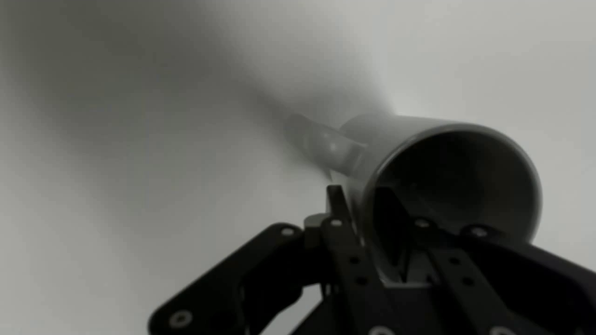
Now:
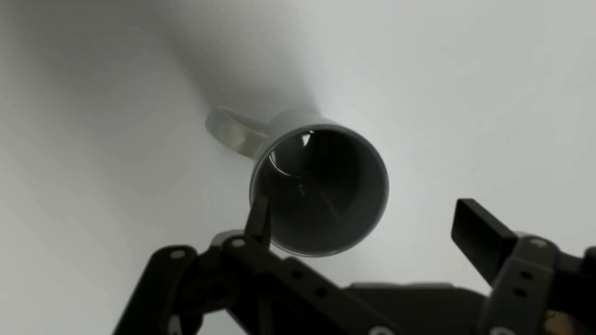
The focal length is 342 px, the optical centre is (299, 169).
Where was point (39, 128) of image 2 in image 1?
[80, 154]
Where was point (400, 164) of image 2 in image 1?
hidden
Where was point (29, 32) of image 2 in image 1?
[66, 44]
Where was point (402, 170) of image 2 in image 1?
hidden
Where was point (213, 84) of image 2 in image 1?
[274, 90]
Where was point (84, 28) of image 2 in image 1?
[128, 34]
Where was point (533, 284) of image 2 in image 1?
on the gripper
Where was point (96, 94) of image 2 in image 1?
[142, 110]
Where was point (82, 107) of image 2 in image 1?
[127, 126]
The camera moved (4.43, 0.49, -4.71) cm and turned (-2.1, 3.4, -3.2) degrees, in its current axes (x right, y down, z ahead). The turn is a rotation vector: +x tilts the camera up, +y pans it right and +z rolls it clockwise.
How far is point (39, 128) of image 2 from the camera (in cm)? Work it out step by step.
Match in image 1: (80, 154)
Lens distortion: small
Without the rotation = (80, 154) rotated by (2.1, -3.4, 3.2) degrees = (51, 127)
Disparity in x = 51 - 39 = 12 px
Pixels from centre = 51 - 299 = -248 px
Depth = (focal length * move right - pixels from centre * move ahead) / disparity = (342 * 4.43 - (-248) * (-4.71)) / 12 = (1515.06 - 1168.08) / 12 = 346.98 / 12 = 28.9 cm
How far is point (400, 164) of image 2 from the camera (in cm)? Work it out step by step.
Match in image 1: hidden, so can't triangulate
Estimated depth ≈ 34.0 cm
